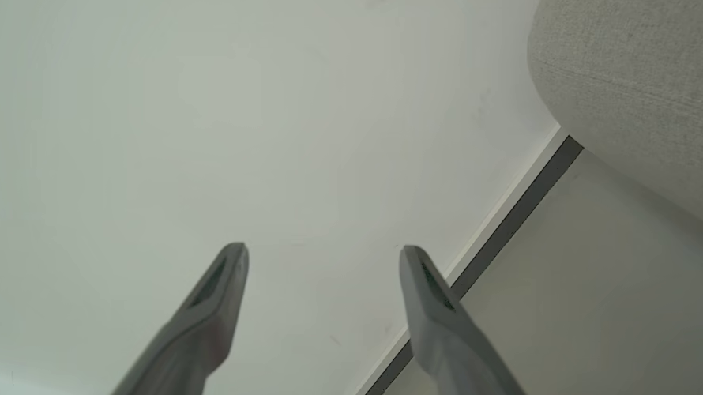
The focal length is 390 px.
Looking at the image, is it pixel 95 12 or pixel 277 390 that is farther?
pixel 277 390

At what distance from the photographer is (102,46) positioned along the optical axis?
0.557m

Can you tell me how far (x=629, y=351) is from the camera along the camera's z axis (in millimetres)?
503

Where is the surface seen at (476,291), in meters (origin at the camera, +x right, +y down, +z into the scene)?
(0.262, 0.198, 0.814)

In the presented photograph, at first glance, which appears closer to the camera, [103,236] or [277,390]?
[103,236]

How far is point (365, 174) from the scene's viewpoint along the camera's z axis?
691 mm

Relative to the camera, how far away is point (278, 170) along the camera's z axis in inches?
26.39

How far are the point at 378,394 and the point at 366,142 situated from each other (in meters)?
0.660

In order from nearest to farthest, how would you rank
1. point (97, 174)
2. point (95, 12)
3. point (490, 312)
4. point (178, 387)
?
point (178, 387), point (95, 12), point (97, 174), point (490, 312)

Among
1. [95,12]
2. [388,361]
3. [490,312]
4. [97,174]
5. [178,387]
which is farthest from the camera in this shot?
[388,361]

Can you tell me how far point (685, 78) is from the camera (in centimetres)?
22.1

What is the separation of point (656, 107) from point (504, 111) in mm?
435

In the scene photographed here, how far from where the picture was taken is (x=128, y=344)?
31.92 inches

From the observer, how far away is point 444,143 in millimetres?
680

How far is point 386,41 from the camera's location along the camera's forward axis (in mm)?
599

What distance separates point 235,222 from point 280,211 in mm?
88

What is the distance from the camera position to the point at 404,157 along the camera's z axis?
2.243 feet

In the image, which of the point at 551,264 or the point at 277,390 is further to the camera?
the point at 277,390

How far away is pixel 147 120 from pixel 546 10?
0.562 metres

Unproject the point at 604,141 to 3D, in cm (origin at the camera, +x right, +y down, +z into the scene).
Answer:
(20.5, -4.5, 32.6)

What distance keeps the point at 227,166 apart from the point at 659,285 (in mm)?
656

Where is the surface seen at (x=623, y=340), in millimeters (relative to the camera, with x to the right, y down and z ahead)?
(367, 192, 516)

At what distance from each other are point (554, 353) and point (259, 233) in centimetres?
54.0
